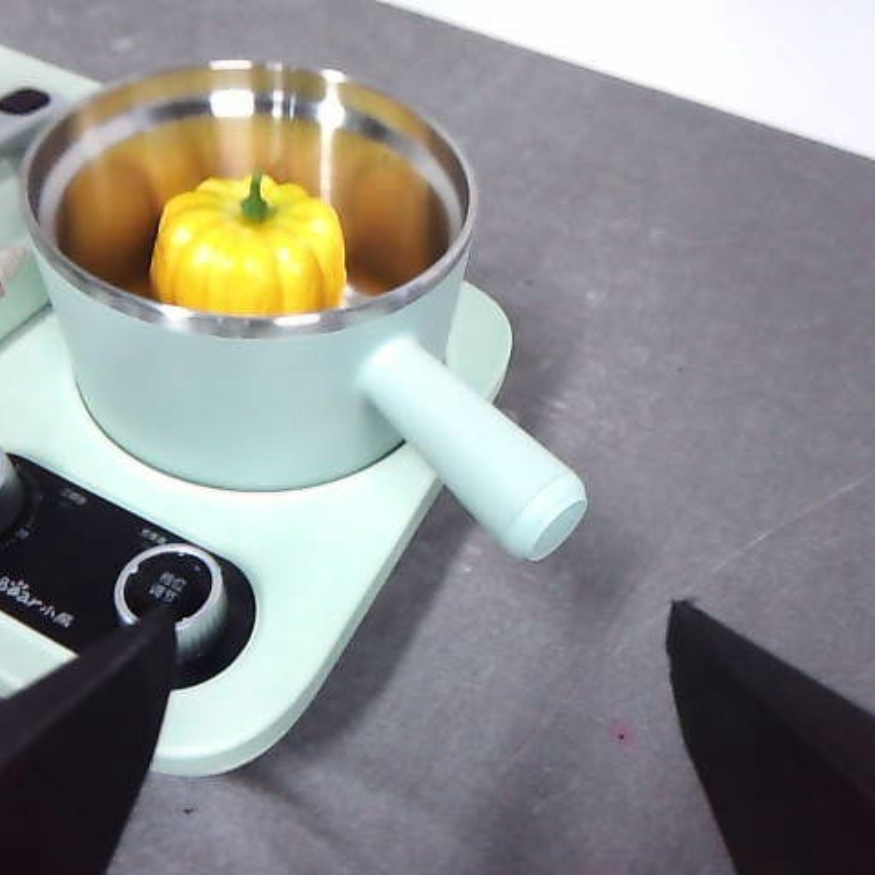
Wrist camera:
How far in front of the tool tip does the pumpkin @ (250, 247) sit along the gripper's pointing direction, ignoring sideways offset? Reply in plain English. 22.3 centimetres ahead.
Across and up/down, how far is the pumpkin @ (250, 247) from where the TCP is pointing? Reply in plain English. 6.7 centimetres to the left and 2.4 centimetres up.
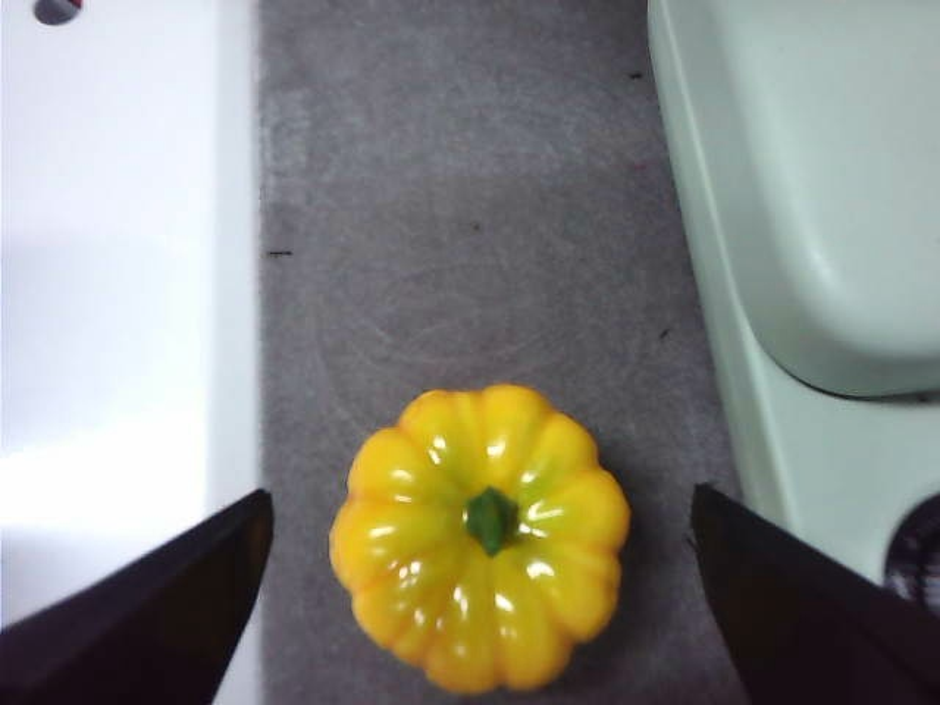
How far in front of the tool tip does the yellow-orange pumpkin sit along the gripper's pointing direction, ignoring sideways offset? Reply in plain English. 3.0 centimetres ahead.
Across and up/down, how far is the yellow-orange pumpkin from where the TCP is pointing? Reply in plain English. 0.1 centimetres to the left and 2.9 centimetres down.
